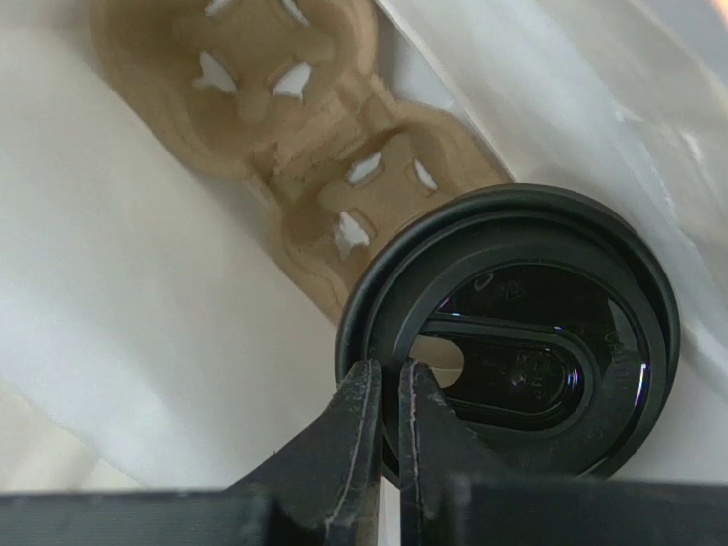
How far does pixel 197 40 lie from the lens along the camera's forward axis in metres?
0.309

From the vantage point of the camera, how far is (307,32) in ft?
1.018

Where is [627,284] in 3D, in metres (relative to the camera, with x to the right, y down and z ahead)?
(0.059, 0.003, 0.141)

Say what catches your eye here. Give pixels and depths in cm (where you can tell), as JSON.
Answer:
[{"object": "takeout coffee", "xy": [514, 332], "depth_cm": 14.5}, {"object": "brown cardboard cup carrier", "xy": [254, 66]}]

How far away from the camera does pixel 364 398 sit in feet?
0.367

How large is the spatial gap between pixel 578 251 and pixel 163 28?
0.768 feet

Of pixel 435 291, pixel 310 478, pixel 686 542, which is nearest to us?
pixel 686 542

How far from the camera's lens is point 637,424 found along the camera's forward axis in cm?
14.7

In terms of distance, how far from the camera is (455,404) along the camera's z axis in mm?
151

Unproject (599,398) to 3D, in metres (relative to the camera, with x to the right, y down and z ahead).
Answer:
(0.056, 0.030, 0.146)

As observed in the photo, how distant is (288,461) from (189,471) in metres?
0.107

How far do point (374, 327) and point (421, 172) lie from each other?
0.629 feet

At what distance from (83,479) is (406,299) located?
0.088 m

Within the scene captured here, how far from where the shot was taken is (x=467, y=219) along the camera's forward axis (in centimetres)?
14.6

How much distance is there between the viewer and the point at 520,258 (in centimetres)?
14.0

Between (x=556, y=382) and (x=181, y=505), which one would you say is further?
(x=556, y=382)

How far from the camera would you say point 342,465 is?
0.083m

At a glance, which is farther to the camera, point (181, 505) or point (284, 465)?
point (284, 465)
